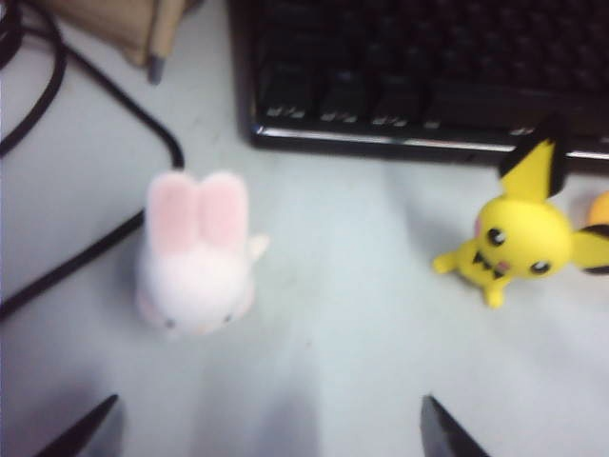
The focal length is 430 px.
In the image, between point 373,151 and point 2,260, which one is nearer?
point 2,260

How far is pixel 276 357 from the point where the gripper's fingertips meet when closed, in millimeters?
51

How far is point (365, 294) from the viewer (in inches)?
6.55

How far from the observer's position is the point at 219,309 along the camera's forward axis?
0.10 metres

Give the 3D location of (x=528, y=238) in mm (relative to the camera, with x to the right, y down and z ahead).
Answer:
(71, 3, 142)

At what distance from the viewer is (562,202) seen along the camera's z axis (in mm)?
222

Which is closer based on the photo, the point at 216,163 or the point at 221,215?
the point at 221,215

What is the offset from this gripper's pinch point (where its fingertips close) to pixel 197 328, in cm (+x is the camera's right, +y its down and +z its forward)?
(-1.8, -1.5, 0.7)

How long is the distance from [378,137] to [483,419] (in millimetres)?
117

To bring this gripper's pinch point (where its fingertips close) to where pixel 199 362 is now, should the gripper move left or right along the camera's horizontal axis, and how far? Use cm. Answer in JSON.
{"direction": "left", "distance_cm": 2.7}

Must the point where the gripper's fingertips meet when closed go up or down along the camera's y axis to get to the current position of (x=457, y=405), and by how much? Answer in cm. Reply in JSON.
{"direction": "down", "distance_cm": 2.4}

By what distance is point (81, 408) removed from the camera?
0.408 feet

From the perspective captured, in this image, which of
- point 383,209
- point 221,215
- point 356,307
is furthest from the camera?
point 383,209

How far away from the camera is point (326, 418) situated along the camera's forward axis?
0.14 meters

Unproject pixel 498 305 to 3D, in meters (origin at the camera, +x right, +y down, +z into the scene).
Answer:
(0.076, 0.031, 0.177)

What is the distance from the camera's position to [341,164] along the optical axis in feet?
0.65

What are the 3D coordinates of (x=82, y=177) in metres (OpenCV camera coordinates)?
(-0.086, -0.019, 0.161)

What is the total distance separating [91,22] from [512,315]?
0.22 m

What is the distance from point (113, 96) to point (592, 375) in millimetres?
227

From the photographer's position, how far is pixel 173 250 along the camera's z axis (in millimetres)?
92

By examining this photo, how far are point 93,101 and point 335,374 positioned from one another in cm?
14.6

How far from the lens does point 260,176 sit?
0.18 m

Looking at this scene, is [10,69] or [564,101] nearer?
[10,69]

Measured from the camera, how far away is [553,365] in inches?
6.73

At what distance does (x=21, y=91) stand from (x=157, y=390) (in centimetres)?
13.2

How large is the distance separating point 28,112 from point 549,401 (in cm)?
22.8

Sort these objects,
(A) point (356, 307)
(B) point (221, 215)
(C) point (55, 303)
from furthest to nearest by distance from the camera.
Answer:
1. (A) point (356, 307)
2. (C) point (55, 303)
3. (B) point (221, 215)
